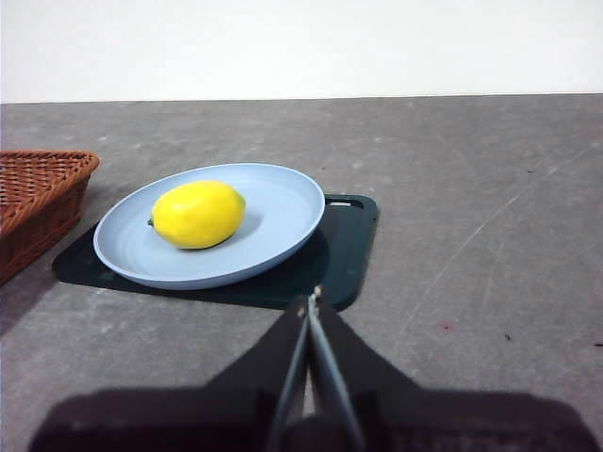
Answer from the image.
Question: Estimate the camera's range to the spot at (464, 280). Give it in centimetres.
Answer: 31.9 centimetres

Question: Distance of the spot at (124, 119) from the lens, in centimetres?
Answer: 74.3 centimetres

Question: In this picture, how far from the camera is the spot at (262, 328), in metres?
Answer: 0.296 metres

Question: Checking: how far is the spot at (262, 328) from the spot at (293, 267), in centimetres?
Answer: 6.3 centimetres

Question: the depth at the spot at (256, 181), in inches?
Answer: 17.5 inches

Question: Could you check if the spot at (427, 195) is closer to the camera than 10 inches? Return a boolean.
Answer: False

